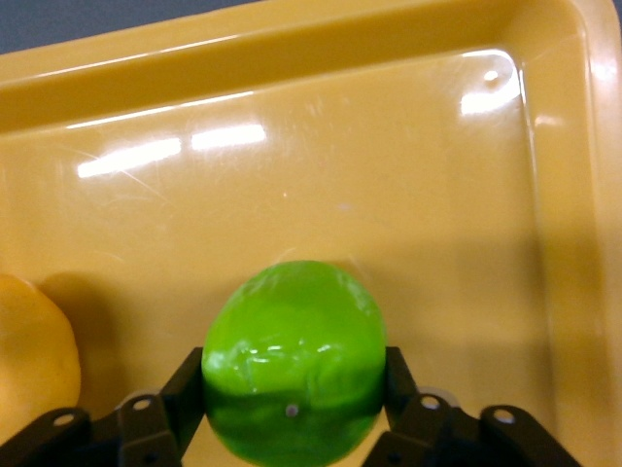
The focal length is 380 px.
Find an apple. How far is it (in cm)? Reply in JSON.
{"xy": [291, 360], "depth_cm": 12.0}
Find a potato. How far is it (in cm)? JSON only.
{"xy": [29, 360], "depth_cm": 15.9}
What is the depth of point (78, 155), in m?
0.189
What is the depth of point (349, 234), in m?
0.183
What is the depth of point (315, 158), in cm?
18.1
